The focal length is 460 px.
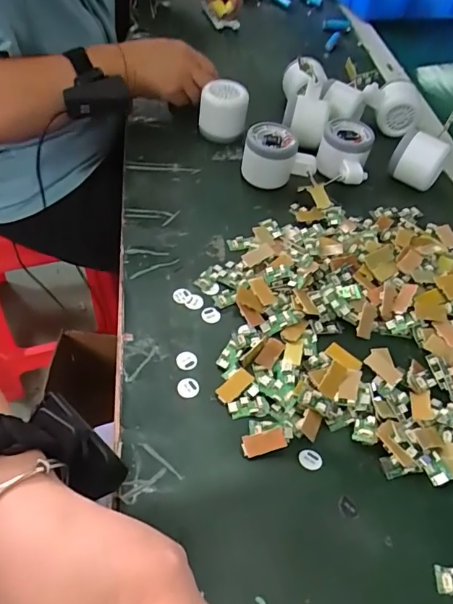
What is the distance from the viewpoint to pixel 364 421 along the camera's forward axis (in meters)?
0.365

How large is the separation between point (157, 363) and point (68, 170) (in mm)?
498

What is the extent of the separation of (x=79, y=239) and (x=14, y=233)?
112 mm

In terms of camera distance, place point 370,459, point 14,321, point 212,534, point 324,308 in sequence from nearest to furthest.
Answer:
point 212,534
point 370,459
point 324,308
point 14,321

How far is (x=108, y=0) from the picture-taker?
100.6 cm

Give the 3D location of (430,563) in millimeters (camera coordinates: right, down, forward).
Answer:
(137, 175, 312)

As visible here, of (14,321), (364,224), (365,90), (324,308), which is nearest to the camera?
(324,308)

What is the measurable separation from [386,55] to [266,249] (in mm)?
676

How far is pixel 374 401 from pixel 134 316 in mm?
213

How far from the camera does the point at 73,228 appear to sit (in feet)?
2.601

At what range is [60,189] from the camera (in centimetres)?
74.7

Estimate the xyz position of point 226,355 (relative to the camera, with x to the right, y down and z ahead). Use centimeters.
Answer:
(0.0, 4.5, 39.0)

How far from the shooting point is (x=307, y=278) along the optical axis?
1.469 feet

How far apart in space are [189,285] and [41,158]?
41.2 centimetres

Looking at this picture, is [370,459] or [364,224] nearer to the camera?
[370,459]

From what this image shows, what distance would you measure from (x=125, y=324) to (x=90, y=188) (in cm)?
44.4

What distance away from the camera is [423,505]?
1.088ft

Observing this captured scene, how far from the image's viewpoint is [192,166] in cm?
57.3

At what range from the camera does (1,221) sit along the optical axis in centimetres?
76.3

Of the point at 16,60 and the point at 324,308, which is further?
the point at 16,60

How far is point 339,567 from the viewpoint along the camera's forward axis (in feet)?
0.990

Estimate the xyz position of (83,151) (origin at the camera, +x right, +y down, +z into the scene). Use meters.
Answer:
(-0.240, -0.253, 0.781)

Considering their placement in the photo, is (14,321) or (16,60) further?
(14,321)
